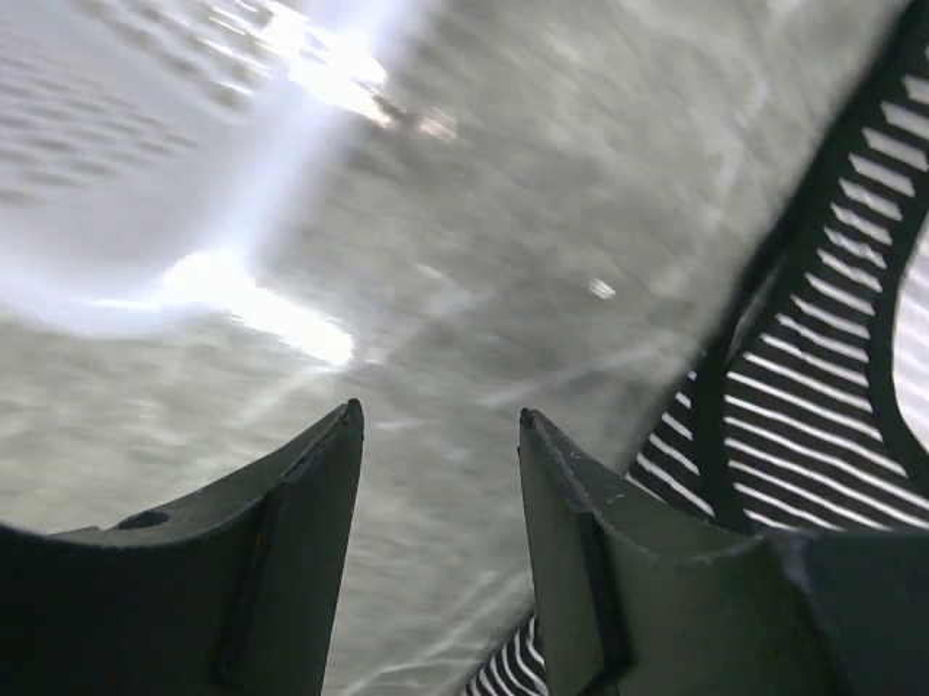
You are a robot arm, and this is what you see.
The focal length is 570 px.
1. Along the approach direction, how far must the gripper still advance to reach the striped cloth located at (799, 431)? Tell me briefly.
2.0 in.
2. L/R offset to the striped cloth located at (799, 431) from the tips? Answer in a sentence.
It comes to 6.0 in to the right.
